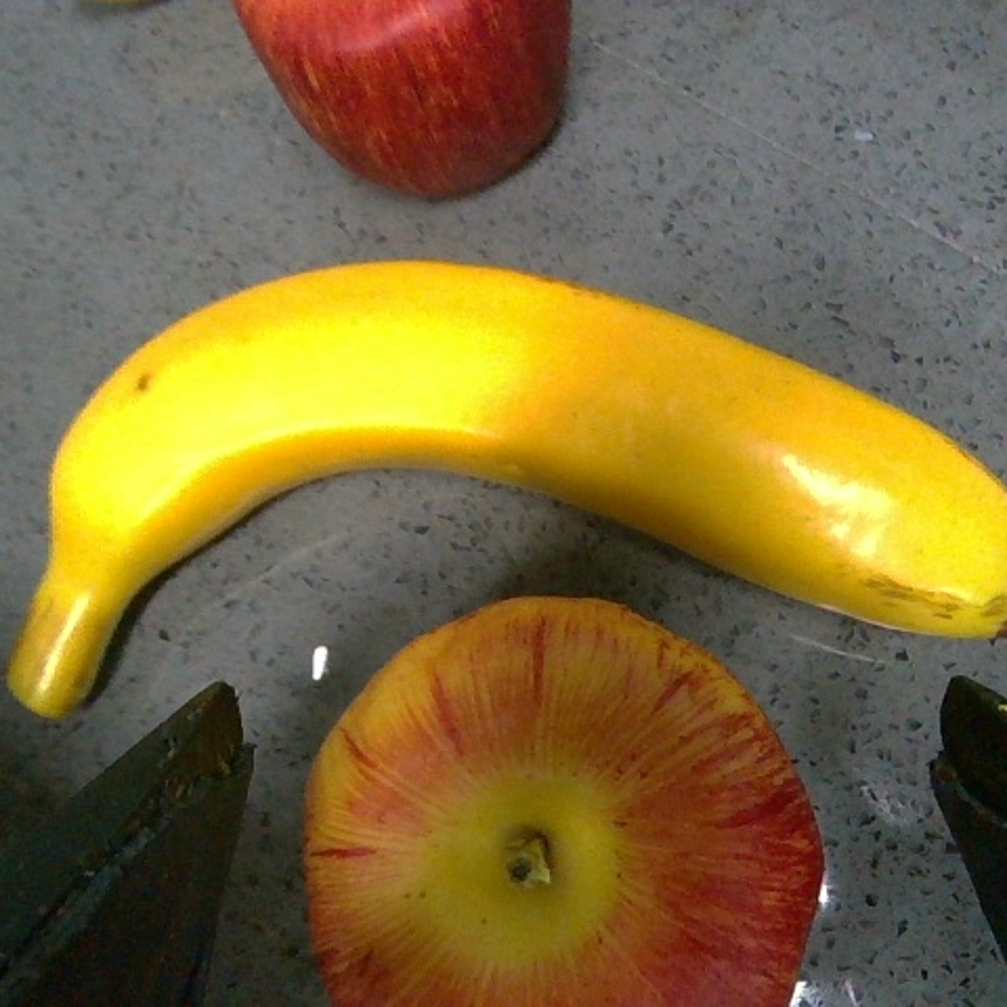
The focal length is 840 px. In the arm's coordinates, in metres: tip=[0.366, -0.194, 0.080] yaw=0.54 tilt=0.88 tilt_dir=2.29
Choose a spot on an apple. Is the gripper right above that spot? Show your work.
Apple: at (563, 810)
Spot straight below the gripper: (571, 692)
Offset right in the picture ≈ -0.001 m
Offset up in the picture ≈ -0.013 m
Picture right, in the arm's axes = (cos(yaw), sin(yaw)) = (cos(0.54), sin(0.54)) = (0.858, 0.514)
Picture up, in the arm's axes = (-sin(yaw), cos(yaw)) = (-0.514, 0.858)
Move = offset right · picture right + offset up · picture up = -0.001 · (0.858, 0.514) + (-0.013) · (-0.514, 0.858) = (0.006, -0.012) m
Goal = tip + move = (0.366, -0.194) + (0.006, -0.012) = (0.372, -0.206) m
Distance to move = √(0.006² + (-0.012)²) = 0.013 m
Lined up (within 0.02 m)? 0.013 < 0.02, so yes
